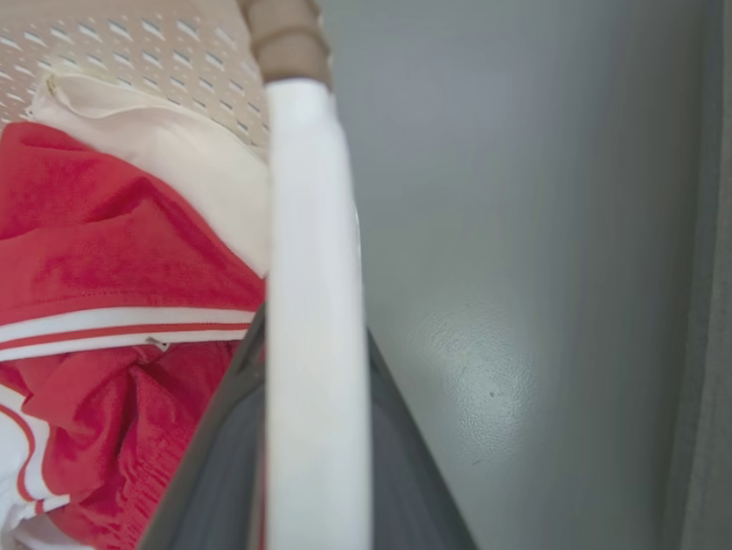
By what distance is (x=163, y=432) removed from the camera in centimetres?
15.1

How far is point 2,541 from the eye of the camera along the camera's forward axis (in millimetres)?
138

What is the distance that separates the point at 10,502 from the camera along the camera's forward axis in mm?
141

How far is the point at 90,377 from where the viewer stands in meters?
0.145

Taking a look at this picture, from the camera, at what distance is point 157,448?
0.147 m

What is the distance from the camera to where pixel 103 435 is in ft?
0.480

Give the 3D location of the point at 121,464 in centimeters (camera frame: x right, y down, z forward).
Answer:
(-9.1, 7.2, 14.7)

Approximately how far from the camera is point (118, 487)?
149mm

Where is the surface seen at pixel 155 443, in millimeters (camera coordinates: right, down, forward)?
(-78, 64, 149)

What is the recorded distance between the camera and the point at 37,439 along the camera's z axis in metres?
0.145

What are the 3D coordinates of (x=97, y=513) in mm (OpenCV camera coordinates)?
(-101, 92, 146)

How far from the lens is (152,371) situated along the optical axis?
0.163m
